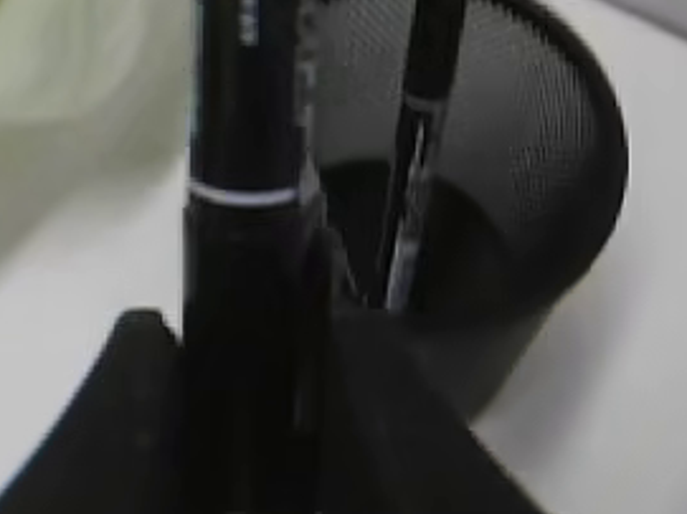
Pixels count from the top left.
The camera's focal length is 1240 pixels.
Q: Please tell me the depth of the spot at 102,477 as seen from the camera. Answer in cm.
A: approx. 8.8 cm
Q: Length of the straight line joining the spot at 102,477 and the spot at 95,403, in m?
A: approx. 0.011 m
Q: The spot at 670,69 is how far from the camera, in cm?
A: approx. 37.4 cm
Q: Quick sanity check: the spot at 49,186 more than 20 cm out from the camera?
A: yes
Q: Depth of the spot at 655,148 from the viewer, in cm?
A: approx. 36.0 cm
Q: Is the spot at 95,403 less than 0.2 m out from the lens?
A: yes
